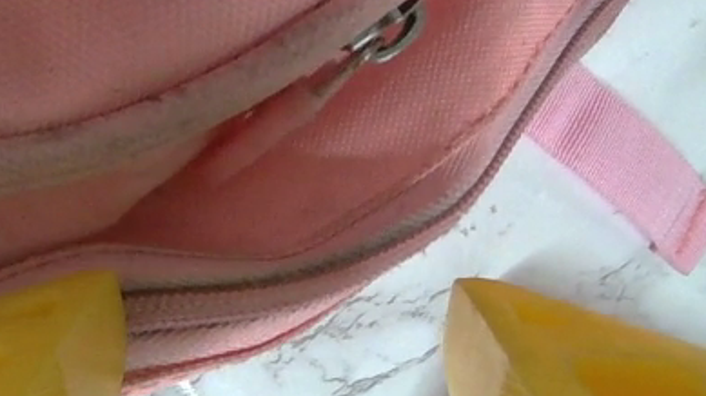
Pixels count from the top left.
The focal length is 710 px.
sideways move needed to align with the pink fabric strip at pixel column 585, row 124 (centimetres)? Right 8.4 cm.
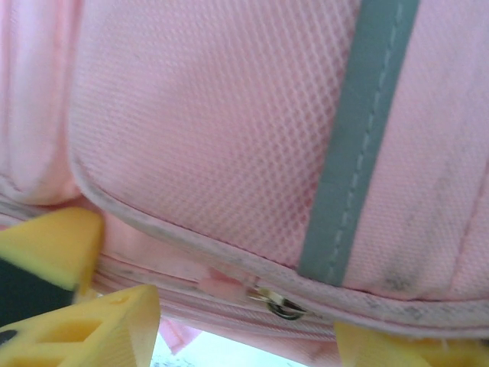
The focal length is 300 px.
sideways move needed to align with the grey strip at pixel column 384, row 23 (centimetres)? Right 2.7 cm.
